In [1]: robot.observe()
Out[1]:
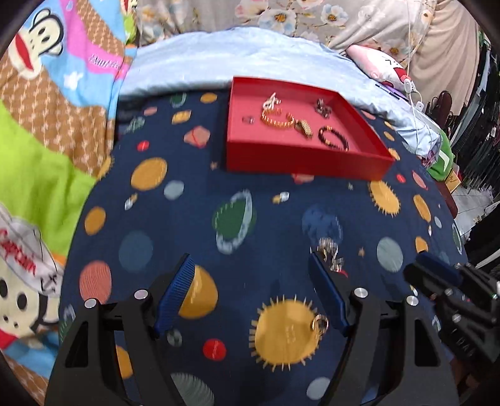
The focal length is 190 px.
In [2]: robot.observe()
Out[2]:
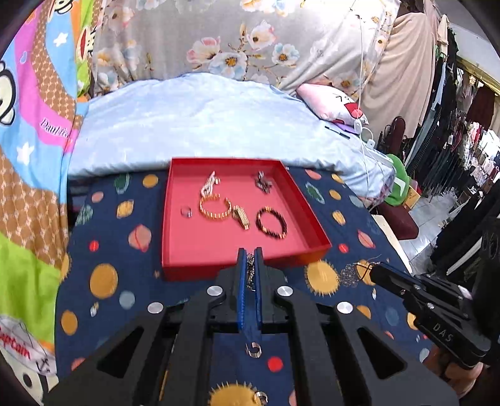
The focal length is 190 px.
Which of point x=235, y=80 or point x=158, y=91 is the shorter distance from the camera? point x=158, y=91
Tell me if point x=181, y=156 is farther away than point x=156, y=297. yes
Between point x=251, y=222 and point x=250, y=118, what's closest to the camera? point x=251, y=222
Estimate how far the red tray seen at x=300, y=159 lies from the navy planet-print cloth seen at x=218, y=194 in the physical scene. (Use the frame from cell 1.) 10.4cm
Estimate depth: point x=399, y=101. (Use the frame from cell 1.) 58.9cm
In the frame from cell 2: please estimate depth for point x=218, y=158 39.1cm
